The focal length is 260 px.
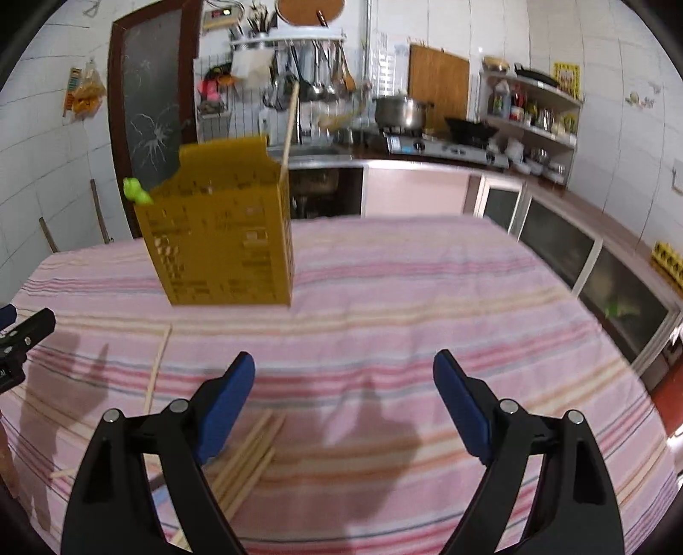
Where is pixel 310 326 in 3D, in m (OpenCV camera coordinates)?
(-0.031, 0.044, 0.245)

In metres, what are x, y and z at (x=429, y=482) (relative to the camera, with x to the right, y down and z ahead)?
(0.058, 0.134, 0.130)

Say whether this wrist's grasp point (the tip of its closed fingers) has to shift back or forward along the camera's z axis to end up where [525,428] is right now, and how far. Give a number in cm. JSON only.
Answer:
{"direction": "back", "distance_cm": 7.3}

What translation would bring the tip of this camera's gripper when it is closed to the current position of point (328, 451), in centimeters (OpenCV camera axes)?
(-1.0, 8.0, 2.2)

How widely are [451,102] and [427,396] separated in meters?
1.75

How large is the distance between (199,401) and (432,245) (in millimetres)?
356

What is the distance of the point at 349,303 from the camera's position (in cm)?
27.1

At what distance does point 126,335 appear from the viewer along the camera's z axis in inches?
8.42

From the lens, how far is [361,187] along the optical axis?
0.98 meters

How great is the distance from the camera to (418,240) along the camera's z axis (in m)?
0.38

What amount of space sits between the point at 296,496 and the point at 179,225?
240 mm

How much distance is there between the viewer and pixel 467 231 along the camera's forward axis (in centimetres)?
40.9

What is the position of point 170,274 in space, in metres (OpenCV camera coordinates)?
(-0.184, -0.007, 0.239)

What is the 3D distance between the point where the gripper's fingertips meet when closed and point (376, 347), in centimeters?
10.3

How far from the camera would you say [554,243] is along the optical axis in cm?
101.0

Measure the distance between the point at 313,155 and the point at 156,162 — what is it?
105.3 cm

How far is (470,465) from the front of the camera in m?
0.13

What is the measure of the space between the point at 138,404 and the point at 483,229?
541mm

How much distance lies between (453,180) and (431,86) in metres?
0.72

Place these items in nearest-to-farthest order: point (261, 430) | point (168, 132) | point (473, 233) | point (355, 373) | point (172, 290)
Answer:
1. point (261, 430)
2. point (355, 373)
3. point (172, 290)
4. point (473, 233)
5. point (168, 132)

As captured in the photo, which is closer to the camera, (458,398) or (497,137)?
(458,398)

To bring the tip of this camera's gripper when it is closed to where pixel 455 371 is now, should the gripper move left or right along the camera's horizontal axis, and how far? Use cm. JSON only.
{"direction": "right", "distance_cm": 4.4}

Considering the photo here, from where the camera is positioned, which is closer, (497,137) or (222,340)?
(222,340)

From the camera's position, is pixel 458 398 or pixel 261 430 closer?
pixel 458 398

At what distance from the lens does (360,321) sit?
0.25m

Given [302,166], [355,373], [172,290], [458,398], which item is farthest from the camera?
[302,166]

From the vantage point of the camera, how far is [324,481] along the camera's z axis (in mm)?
133
